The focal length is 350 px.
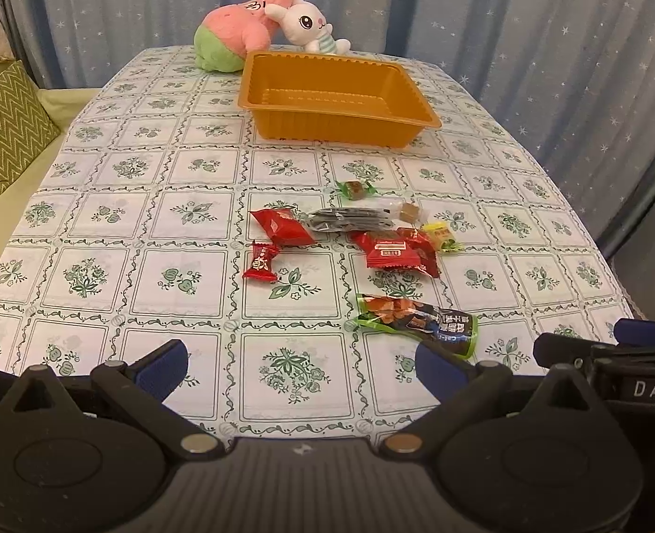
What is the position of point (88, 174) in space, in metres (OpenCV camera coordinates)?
(-0.308, -0.119, 0.365)

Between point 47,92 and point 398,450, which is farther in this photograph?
point 47,92

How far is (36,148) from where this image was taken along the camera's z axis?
2.778 ft

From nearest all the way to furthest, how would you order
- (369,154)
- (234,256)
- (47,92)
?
(234,256) → (369,154) → (47,92)

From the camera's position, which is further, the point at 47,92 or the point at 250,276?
the point at 47,92

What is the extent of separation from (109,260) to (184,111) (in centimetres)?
29.8

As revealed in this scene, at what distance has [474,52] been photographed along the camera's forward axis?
2.730ft

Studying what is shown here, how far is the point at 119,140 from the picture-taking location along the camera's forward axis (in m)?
0.418

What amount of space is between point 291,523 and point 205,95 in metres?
0.615

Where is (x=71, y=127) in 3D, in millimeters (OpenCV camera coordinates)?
(-416, -229, 426)

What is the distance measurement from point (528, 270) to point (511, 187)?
6.76 inches

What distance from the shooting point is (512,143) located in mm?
584

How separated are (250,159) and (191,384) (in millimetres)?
290

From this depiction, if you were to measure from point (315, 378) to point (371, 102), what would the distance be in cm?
48.6

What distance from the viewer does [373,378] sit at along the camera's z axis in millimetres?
272

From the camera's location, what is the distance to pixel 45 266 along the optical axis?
0.276m

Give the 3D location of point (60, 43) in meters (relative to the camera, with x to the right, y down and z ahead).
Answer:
(-0.988, -0.844, 0.816)

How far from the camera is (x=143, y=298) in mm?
281

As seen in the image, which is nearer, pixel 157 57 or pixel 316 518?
pixel 316 518

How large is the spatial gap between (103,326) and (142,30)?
1049 mm

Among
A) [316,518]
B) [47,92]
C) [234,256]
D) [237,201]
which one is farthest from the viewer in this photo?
[47,92]

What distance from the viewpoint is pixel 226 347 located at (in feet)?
0.883

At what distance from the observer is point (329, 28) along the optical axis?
61.4cm
